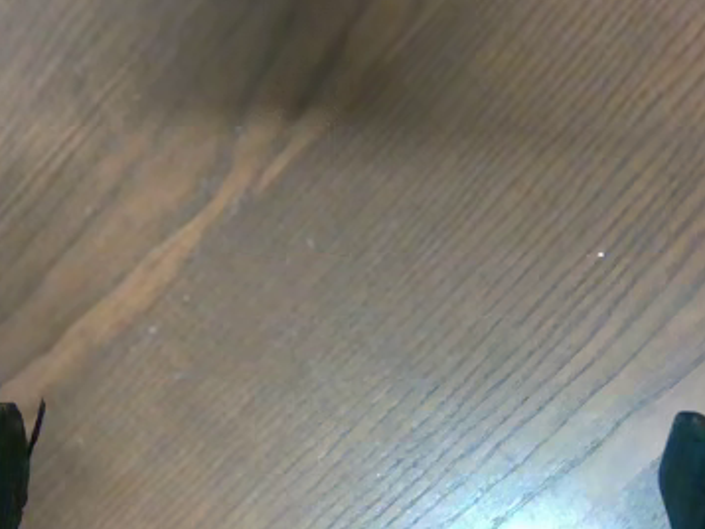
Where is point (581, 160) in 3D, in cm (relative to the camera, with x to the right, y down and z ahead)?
(8.9, -4.0, 24.7)

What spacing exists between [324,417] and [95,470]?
109 mm

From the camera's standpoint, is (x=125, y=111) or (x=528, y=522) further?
(x=125, y=111)

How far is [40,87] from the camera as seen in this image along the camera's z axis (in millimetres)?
296

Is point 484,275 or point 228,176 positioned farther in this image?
point 228,176

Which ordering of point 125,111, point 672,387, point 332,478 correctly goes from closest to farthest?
point 672,387 < point 332,478 < point 125,111

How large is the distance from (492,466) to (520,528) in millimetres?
25

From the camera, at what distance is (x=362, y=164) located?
0.868ft

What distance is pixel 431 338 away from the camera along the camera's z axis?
0.848 feet

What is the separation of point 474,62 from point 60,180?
0.194m

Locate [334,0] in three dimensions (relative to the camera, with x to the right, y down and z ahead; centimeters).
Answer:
(-0.8, -11.3, 26.7)

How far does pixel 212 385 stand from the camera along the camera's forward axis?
278mm

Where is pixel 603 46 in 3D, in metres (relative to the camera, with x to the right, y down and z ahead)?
(0.098, -0.085, 0.245)

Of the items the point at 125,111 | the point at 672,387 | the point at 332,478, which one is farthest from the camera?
the point at 125,111

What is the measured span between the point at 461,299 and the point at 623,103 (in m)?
0.098

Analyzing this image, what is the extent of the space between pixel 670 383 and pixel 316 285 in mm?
140

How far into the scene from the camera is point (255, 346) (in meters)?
0.274

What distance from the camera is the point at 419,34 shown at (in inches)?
10.22

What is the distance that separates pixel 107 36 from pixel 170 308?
0.130m

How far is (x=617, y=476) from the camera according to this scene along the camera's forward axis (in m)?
0.244

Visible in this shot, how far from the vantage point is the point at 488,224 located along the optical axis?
0.833 feet

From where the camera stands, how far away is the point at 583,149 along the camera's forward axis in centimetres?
24.6

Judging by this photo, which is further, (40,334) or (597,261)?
(40,334)
